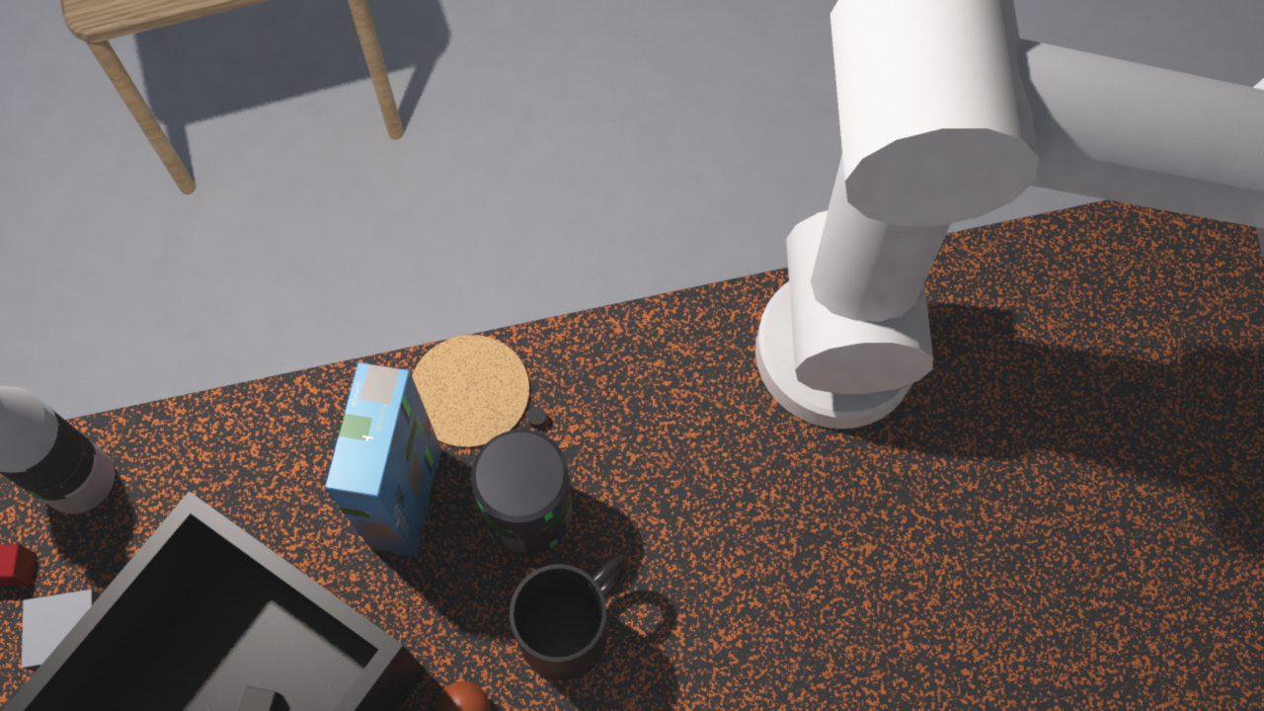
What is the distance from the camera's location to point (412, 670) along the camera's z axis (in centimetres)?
92.1

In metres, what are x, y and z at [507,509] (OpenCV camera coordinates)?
(-0.093, 0.115, 0.904)

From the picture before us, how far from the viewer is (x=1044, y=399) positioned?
41.88 inches

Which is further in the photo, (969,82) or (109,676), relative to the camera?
(109,676)

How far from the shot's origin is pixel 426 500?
100.1 centimetres

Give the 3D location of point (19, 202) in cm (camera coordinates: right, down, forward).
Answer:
(-108.4, -27.0, 213.9)

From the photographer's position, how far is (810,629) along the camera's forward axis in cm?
98.2

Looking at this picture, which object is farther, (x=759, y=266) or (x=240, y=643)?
(x=759, y=266)

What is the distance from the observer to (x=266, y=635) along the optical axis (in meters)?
0.970

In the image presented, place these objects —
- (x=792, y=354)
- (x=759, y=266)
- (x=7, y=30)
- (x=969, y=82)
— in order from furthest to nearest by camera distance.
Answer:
(x=7, y=30)
(x=759, y=266)
(x=792, y=354)
(x=969, y=82)

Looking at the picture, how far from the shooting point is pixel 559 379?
3.489ft

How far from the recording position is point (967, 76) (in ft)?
2.148

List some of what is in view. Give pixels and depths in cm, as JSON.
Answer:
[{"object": "cap", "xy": [536, 418], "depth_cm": 103.7}, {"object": "box", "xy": [385, 460], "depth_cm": 84.2}]

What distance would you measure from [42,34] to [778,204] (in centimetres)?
141.9

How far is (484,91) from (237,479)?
4.471 feet

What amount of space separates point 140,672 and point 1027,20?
6.579 feet

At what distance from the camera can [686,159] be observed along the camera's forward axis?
2197mm

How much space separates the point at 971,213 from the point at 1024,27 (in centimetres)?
177.7
